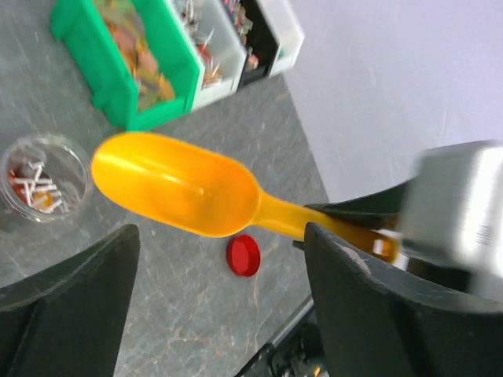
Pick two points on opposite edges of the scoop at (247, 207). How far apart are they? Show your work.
Actual span: about 22.0 cm
Opposite edges: (94, 155), (394, 258)
Span in pixels = sqrt((394 - 94)^2 + (258 - 155)^2) = 317 px
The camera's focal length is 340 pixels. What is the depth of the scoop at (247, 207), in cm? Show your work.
Depth = focal length * actual span / span in pixels = 340 * 22.0 / 317 = 23.6 cm
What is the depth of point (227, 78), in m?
0.55
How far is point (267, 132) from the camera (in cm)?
66.0
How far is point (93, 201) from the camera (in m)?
0.38
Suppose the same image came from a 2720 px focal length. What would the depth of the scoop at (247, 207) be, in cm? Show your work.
Depth = focal length * actual span / span in pixels = 2720 * 22.0 / 317 = 188.8 cm
